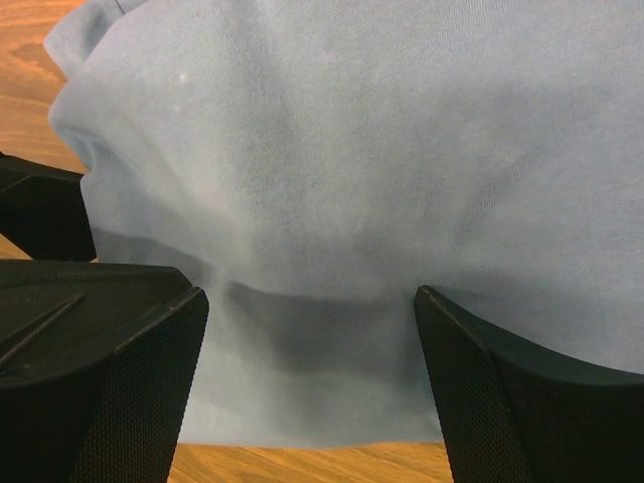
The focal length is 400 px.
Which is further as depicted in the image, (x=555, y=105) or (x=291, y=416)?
(x=291, y=416)

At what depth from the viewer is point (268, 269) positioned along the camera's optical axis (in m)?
0.17

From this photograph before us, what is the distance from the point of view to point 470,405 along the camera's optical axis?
0.315 feet

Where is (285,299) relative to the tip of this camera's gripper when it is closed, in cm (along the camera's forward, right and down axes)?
(1.7, -1.1, 0.4)

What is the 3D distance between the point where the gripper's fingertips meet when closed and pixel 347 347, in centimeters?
3.1

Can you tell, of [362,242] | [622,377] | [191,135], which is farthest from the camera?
[191,135]

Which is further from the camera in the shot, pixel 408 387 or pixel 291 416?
pixel 291 416

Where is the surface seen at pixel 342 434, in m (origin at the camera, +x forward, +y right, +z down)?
(0.177, 0.008, 0.086)

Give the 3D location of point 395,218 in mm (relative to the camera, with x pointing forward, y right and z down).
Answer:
(145, 26, -9)

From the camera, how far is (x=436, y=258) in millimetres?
143

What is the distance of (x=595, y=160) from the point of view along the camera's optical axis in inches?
4.66

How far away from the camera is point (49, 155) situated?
0.26 m

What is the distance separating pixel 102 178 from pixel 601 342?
222 mm

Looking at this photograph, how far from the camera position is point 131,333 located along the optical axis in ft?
0.33

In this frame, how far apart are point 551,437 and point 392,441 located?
123 millimetres

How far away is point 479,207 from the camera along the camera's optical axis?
0.13 m

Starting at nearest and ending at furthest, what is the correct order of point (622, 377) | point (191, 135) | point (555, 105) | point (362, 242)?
1. point (622, 377)
2. point (555, 105)
3. point (362, 242)
4. point (191, 135)

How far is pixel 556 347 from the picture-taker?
0.13m

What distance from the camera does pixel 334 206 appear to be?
0.15m

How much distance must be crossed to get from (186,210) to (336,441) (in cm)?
12.6

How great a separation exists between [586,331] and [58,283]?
0.17 metres

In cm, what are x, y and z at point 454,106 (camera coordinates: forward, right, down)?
(13.1, 4.3, -4.6)

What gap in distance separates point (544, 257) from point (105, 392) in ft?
0.42

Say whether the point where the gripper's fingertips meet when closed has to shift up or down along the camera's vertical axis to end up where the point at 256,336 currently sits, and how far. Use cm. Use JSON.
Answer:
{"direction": "down", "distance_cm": 2.2}

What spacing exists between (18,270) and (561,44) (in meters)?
0.18

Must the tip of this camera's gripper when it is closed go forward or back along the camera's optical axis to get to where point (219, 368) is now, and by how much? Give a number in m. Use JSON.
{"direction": "forward", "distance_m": 0.038}

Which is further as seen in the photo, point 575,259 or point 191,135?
point 191,135
